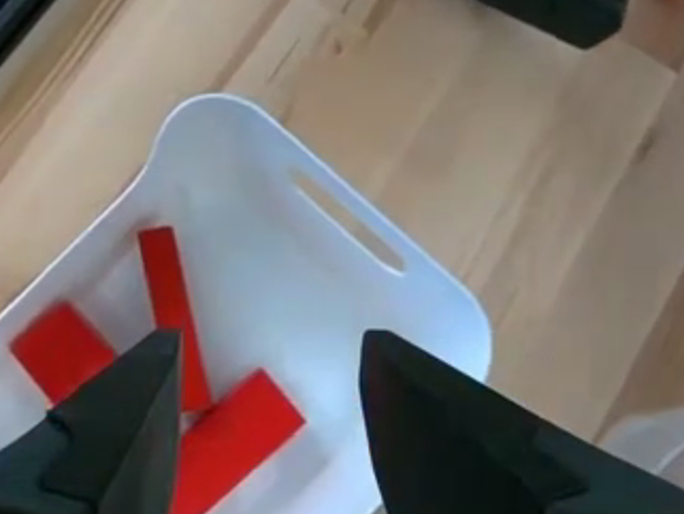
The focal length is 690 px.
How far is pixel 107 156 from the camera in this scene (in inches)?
12.14

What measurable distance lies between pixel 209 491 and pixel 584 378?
0.563 feet

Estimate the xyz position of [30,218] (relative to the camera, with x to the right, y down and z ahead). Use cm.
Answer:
(-14.2, -1.7, 29.6)

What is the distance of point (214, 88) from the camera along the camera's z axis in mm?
325

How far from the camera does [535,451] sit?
0.07 metres

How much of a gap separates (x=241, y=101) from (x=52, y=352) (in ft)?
0.48

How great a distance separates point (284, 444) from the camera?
296mm

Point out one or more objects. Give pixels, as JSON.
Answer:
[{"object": "white bin", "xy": [429, 291]}, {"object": "red blocks", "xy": [188, 350]}]

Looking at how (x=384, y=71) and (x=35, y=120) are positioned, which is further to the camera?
(x=384, y=71)

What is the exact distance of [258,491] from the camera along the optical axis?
0.29 meters

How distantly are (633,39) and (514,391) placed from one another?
187mm

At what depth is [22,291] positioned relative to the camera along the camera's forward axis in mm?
283

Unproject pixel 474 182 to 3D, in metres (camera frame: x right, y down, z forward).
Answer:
(0.059, -0.035, 0.338)

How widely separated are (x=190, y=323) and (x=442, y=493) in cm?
22.5

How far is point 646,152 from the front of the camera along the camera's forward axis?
357mm

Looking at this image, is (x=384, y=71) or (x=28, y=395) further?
(x=384, y=71)

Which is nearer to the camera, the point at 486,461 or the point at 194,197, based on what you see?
the point at 486,461

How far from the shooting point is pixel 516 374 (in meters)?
0.32
